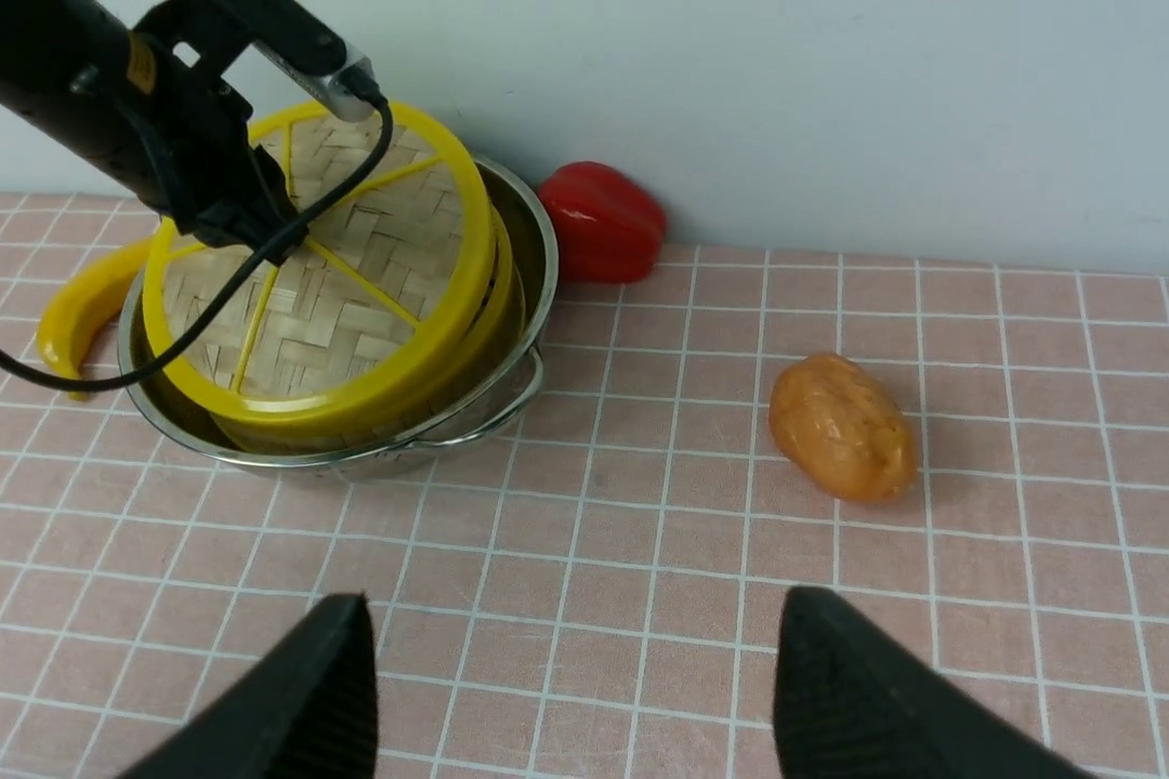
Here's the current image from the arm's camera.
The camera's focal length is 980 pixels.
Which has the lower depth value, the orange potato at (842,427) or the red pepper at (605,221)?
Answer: orange potato
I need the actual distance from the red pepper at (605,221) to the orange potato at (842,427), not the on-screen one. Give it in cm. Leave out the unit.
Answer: 21.5
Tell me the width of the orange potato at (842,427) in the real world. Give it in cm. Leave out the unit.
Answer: 6.3
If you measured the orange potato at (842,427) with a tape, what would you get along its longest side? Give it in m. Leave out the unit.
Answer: 0.093
